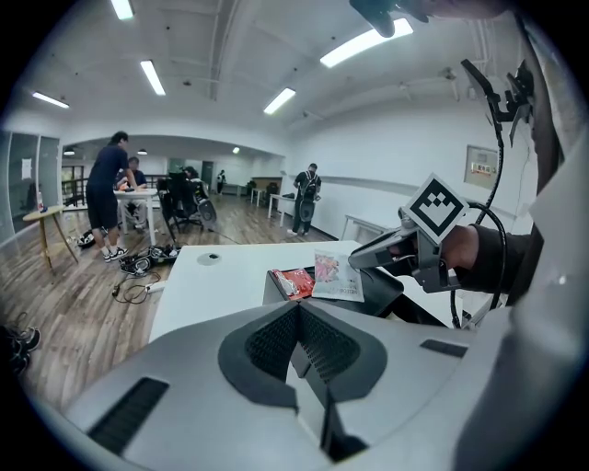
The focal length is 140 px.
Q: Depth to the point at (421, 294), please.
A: 33.8 centimeters
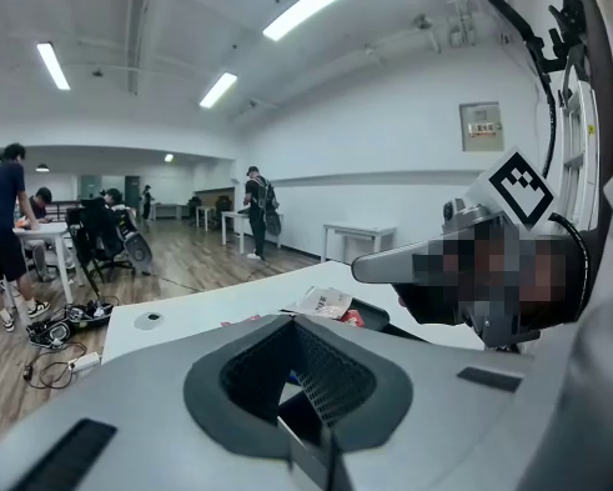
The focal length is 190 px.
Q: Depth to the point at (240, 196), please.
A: 463.8 centimeters
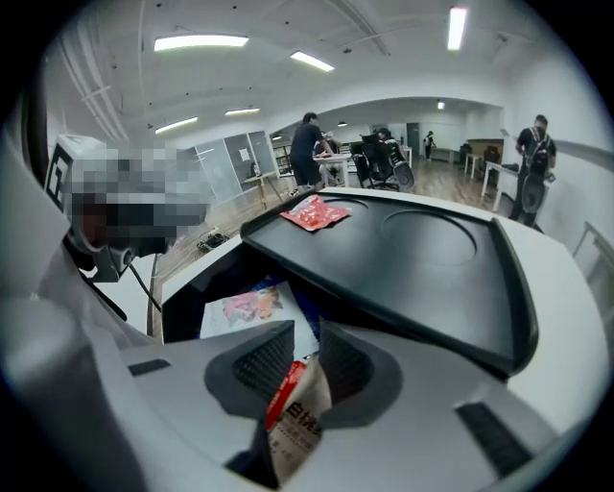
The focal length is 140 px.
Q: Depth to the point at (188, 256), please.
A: 200.6 centimeters
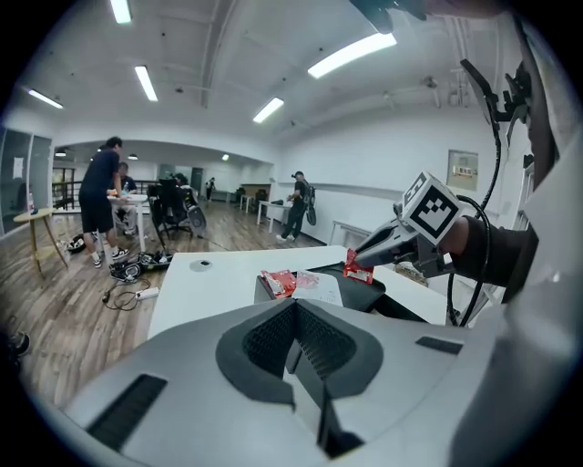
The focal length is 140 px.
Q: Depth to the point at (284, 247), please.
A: 275.0 centimeters
